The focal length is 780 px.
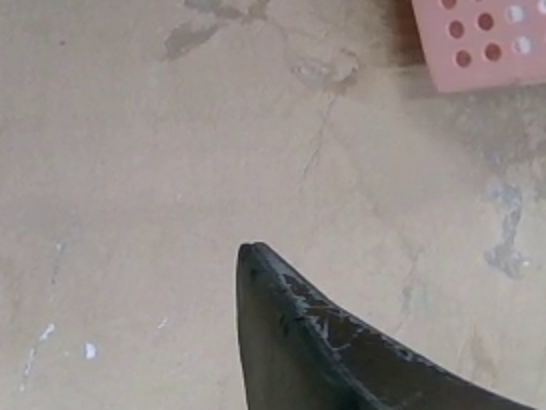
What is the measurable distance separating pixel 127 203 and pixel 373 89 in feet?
0.534

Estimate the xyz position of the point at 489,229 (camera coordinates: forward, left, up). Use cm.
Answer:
(49.0, -12.6, -1.3)

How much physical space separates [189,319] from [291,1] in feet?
0.566

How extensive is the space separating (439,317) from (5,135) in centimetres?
26.7

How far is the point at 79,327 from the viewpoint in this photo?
0.338 metres

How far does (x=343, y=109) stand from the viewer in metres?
0.427

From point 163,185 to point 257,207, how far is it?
5.4cm

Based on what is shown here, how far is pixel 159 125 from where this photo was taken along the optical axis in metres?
0.362

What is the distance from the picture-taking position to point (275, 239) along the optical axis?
400mm

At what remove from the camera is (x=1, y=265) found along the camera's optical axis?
0.317 meters

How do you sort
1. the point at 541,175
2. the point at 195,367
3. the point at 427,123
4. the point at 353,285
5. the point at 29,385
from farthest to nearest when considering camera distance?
1. the point at 541,175
2. the point at 427,123
3. the point at 353,285
4. the point at 195,367
5. the point at 29,385

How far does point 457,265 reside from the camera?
473mm

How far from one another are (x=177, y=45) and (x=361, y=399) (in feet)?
1.009

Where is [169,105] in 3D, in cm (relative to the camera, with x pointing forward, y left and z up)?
(36.5, 5.0, 4.7)

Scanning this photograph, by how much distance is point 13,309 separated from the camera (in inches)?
12.61

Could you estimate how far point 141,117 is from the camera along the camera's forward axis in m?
0.357

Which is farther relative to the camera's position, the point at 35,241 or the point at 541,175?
the point at 541,175

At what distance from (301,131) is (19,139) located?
15.1 cm

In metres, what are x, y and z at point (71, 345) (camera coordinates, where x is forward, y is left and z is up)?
(0.335, 0.088, -0.061)

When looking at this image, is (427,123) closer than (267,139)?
No

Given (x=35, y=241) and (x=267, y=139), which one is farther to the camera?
(x=267, y=139)

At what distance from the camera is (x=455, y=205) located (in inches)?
18.67

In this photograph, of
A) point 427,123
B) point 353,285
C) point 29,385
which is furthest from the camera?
point 427,123
